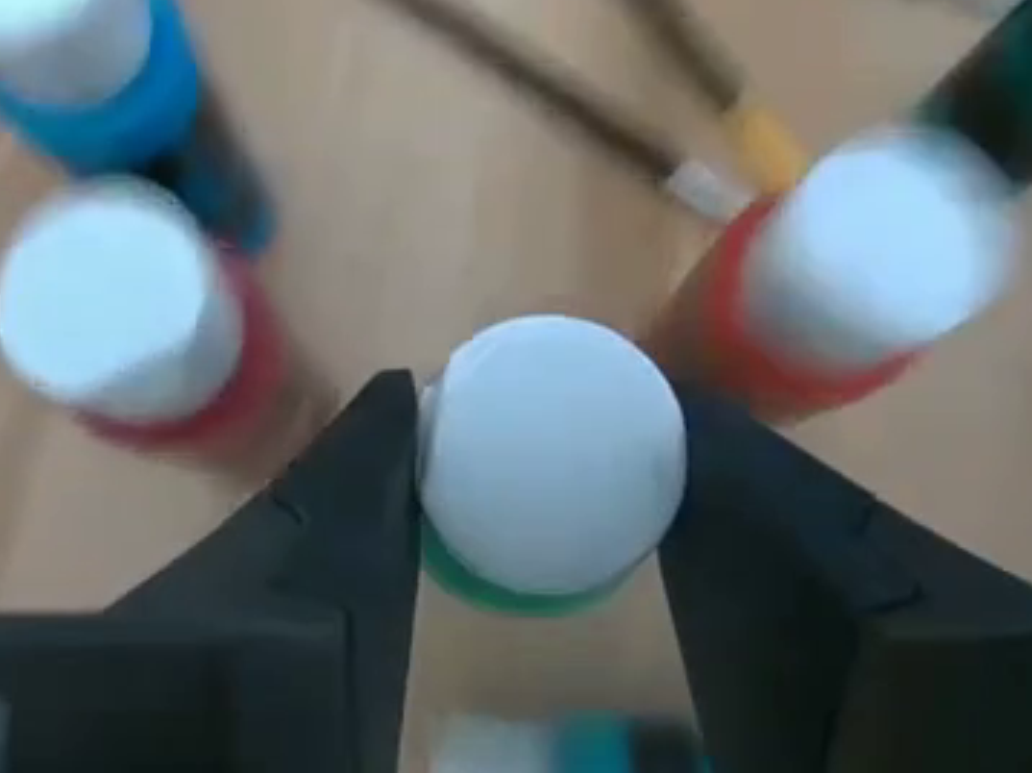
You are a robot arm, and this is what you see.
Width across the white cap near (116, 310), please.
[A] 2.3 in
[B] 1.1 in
[B]
